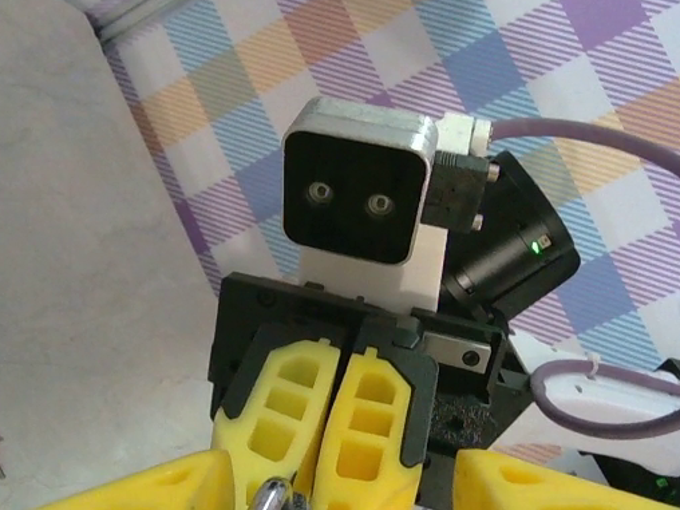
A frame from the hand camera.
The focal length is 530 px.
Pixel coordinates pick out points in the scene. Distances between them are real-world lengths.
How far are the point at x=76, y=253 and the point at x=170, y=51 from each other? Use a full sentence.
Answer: The estimated distance from the point at x=170, y=51 to the point at x=76, y=253 is 0.473 m.
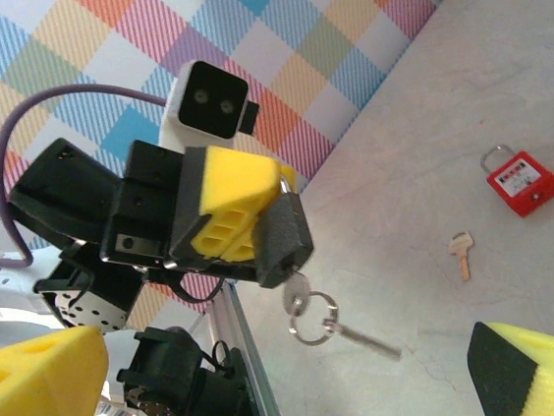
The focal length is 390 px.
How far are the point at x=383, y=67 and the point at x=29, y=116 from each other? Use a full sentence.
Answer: The estimated distance from the point at x=29, y=116 to the point at x=383, y=67 is 0.648 m.
